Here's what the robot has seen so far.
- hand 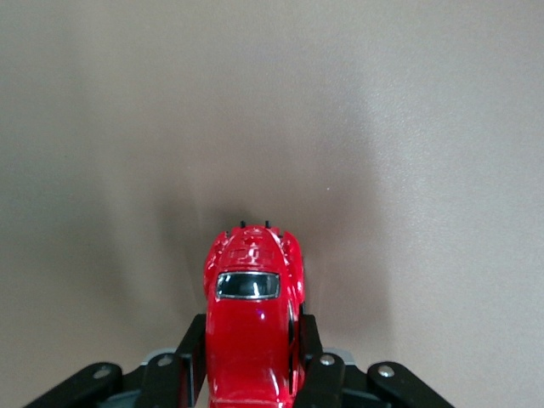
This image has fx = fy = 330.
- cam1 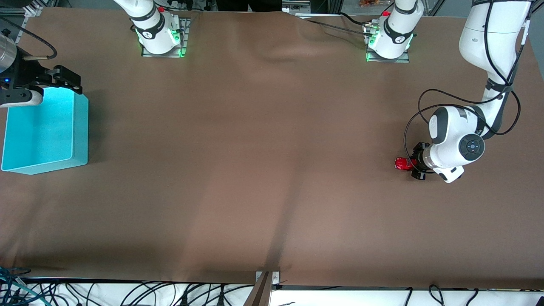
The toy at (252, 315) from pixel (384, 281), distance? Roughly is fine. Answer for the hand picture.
0.07 m.
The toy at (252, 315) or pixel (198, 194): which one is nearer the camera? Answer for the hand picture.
The toy at (252, 315).
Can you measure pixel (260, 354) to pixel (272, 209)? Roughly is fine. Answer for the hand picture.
0.07 m.
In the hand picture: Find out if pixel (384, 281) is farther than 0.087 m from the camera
Yes.
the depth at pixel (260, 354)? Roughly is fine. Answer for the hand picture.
0.12 m.
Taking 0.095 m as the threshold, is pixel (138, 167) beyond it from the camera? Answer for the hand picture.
Yes.
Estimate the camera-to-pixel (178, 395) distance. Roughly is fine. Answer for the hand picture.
0.09 m.
